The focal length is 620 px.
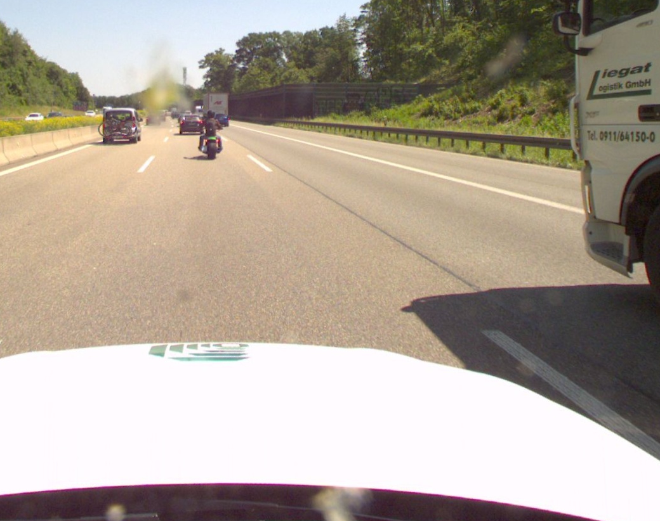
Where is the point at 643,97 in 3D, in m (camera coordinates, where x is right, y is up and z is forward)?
(2.20, 1.21, 4.93)

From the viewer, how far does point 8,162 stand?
1713 cm

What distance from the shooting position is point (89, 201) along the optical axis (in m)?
10.2

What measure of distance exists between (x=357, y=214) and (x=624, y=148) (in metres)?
4.80

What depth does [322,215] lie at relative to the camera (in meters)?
9.61

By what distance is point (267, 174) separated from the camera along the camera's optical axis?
50.6ft

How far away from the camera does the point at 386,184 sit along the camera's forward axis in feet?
45.0

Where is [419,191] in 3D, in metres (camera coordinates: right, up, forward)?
(1.59, 1.34, 12.48)

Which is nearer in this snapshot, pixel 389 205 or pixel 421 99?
pixel 389 205

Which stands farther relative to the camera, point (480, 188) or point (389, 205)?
point (480, 188)

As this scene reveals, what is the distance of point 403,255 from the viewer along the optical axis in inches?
279

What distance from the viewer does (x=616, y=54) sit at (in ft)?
16.6

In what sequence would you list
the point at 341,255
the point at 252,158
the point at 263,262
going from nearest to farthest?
the point at 263,262 < the point at 341,255 < the point at 252,158

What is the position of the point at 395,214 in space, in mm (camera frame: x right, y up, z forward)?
(875, 716, 9793)

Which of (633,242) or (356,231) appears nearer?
(633,242)

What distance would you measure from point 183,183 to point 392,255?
24.6 ft

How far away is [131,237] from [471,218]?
190 inches

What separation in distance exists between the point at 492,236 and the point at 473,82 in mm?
55321

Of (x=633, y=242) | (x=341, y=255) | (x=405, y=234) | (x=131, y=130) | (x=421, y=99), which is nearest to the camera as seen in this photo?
(x=633, y=242)

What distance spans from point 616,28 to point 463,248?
10.2 feet

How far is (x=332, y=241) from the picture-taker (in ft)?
25.2

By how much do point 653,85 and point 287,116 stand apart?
6808cm

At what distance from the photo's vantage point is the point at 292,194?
11.8m
